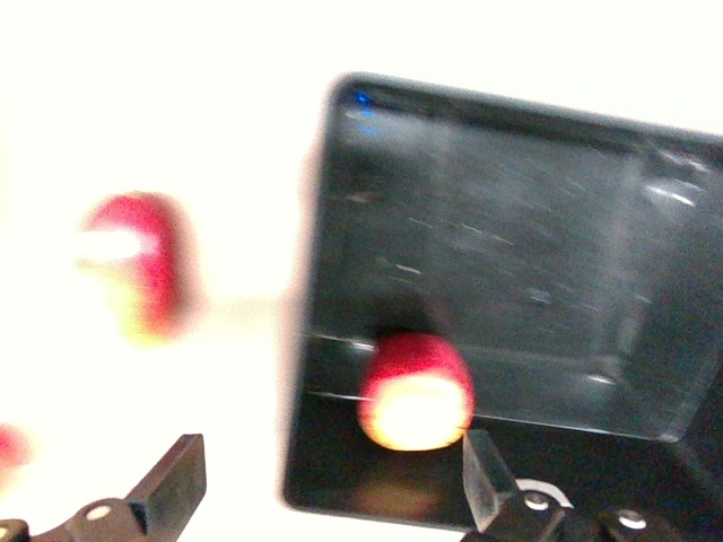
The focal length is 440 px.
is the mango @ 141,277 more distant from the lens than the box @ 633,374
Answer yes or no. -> no
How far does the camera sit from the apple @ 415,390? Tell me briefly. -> The apple @ 415,390 is at a depth of 27.9cm.
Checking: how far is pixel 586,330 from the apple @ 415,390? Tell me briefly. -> The segment joining pixel 586,330 and the apple @ 415,390 has a length of 14.3cm.
